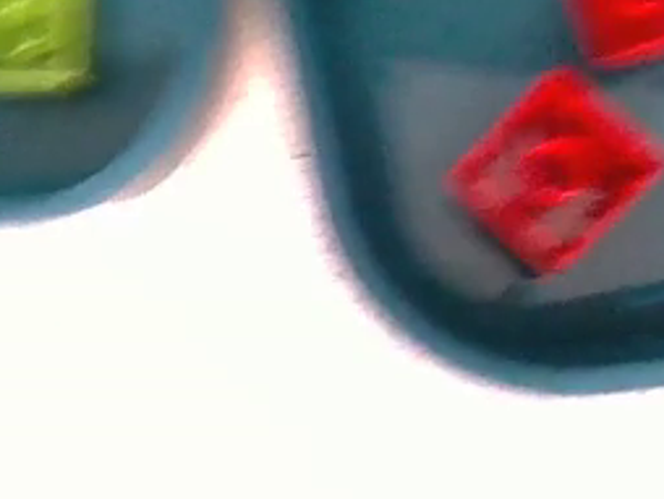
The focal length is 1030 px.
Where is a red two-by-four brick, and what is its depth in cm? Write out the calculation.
Location: (560, 168)
Edges: (494, 235), (616, 113)
Size in pixels = √((616 − 494)² + (235 − 113)²) = 173 px
Actual size ≈ 3.6 cm
Distance = focal length × actual size ÷ size in pixels = 1030 × 3.6 ÷ 173 = 21.4 cm
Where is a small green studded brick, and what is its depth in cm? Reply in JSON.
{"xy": [24, 11], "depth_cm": 27.7}
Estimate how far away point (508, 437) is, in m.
0.265
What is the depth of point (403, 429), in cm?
27.2
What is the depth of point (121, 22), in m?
0.290
